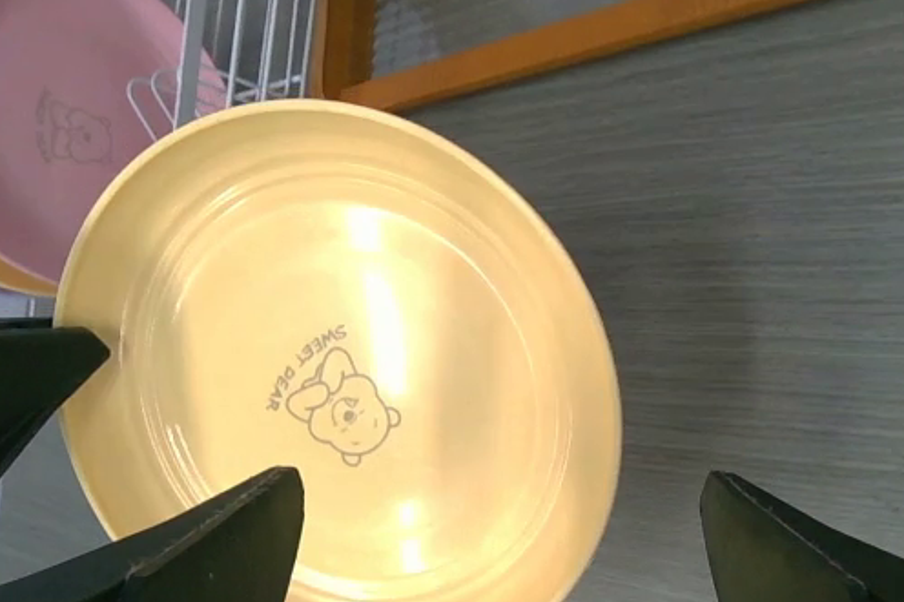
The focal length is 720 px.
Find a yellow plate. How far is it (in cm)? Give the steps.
Location: (319, 292)
Opposite edges: (104, 193), (578, 576)
Size in pixels = sqrt((578 - 104)**2 + (576 - 193)**2) = 609 px
Actual size ~ 19.1 cm
Distance from the camera = focal length * actual size / size in pixels = 720 * 19.1 / 609 = 22.6 cm
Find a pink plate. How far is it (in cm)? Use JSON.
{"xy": [37, 42], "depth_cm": 40.0}
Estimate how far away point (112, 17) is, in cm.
42.8
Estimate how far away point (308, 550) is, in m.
0.261
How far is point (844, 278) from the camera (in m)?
0.294
